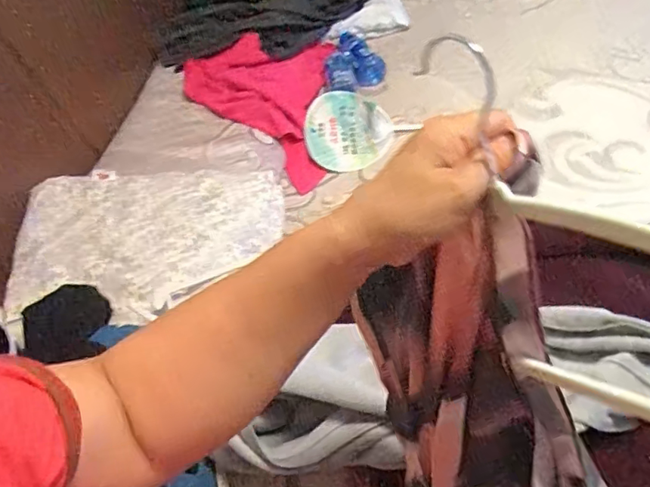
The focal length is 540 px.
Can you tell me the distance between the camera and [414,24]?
1525mm

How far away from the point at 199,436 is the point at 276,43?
128.5 centimetres

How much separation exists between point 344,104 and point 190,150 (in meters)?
0.38

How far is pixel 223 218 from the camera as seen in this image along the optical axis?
0.97m

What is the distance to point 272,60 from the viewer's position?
1.38 metres

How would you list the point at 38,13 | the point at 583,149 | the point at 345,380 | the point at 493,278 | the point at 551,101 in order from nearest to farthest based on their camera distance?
the point at 493,278, the point at 345,380, the point at 38,13, the point at 583,149, the point at 551,101

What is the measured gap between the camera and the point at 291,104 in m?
1.37

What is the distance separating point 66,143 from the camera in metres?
1.18

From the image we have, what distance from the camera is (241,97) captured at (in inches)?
49.77

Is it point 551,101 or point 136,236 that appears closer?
point 136,236

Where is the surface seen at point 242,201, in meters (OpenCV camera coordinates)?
(-0.151, -0.076, 0.984)

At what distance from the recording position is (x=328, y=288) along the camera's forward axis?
313 millimetres

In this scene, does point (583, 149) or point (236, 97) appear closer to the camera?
point (583, 149)

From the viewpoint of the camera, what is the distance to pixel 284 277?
12.21 inches

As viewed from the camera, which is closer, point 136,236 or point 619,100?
point 136,236

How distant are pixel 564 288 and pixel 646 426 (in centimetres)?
20.6

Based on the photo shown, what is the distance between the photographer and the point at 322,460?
67.2 centimetres

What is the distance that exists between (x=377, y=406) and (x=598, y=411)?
0.894ft

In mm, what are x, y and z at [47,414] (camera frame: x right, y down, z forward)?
(-140, 87, 275)

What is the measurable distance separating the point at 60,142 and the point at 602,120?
118.6cm

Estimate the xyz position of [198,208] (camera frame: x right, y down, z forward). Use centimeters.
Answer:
(-23.0, -6.5, 98.1)

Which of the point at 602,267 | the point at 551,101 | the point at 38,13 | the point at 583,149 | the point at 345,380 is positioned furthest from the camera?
the point at 551,101

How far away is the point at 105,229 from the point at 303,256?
2.515 ft
